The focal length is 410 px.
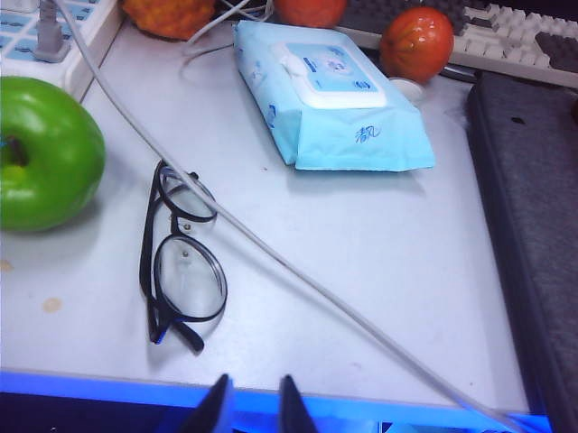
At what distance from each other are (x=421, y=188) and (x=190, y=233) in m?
0.19

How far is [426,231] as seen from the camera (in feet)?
0.99

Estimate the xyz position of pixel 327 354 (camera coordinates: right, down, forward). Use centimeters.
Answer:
(1.6, 7.3, 22.0)

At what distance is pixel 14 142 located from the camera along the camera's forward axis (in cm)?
20.1

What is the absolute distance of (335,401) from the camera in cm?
19.7

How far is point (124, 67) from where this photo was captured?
0.39 metres

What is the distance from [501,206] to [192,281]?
0.23 meters

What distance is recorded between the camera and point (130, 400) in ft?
0.59

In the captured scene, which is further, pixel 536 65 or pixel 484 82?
pixel 536 65

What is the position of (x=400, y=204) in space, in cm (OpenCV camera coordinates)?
(8.1, -1.0, 31.9)

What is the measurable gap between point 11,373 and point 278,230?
0.16 m

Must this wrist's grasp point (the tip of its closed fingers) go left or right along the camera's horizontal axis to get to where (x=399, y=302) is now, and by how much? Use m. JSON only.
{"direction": "right", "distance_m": 0.072}

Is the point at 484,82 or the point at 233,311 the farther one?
the point at 484,82

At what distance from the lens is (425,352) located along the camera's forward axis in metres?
0.23

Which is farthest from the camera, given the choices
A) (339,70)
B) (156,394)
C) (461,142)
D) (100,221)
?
(461,142)

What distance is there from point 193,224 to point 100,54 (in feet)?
0.74

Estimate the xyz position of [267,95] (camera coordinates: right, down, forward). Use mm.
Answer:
(-23, -99, 331)

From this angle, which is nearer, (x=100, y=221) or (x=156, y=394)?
(x=156, y=394)

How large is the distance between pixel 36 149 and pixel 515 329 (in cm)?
28.6

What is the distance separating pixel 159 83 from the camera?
0.38 meters

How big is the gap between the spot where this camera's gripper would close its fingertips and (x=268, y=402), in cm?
11.1

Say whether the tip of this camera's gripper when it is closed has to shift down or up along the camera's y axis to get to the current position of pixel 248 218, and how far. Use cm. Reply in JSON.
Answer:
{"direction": "up", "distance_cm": 3.7}

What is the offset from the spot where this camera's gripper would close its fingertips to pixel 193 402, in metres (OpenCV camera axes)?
(-0.037, 0.046, 0.092)

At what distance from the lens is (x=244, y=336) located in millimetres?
218

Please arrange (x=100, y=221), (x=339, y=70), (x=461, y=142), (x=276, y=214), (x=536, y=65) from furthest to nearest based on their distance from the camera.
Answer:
(x=536, y=65)
(x=461, y=142)
(x=339, y=70)
(x=276, y=214)
(x=100, y=221)

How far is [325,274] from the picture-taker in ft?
0.84

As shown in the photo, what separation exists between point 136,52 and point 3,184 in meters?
0.25
